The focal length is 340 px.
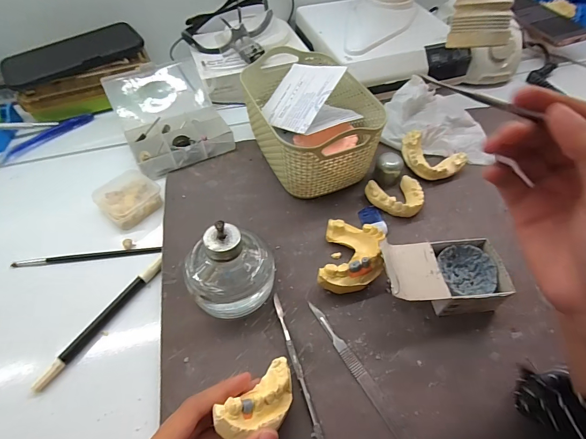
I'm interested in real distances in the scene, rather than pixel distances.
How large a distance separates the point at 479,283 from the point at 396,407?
0.134 metres

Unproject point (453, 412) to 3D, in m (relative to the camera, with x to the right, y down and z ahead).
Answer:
(0.120, 0.143, 0.251)

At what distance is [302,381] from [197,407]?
85mm

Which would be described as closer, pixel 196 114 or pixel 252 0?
pixel 196 114

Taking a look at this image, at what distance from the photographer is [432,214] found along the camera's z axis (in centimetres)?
36.3

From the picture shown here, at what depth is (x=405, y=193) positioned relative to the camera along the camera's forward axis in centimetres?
37.5

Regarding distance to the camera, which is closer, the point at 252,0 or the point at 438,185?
the point at 438,185

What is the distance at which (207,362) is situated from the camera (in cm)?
27.2

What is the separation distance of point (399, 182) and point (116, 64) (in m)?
0.395

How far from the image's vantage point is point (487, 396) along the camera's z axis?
0.842 ft

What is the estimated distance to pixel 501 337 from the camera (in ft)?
0.936

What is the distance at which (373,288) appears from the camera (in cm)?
30.9

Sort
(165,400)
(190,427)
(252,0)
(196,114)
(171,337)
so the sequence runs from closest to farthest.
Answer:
(190,427)
(165,400)
(171,337)
(196,114)
(252,0)

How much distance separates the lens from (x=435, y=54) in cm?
45.6

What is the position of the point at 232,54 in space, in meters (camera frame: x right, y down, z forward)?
(-0.086, -0.234, 0.479)

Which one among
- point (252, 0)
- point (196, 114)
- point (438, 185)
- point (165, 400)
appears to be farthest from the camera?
point (252, 0)

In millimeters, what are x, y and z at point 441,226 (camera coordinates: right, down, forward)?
(156, 7, 353)

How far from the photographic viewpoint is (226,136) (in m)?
0.410

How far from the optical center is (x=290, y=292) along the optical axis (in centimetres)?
30.9

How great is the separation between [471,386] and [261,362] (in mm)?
165

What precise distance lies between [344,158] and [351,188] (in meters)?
0.056

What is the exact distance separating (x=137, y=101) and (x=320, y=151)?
261 mm

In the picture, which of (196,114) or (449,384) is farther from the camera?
(196,114)
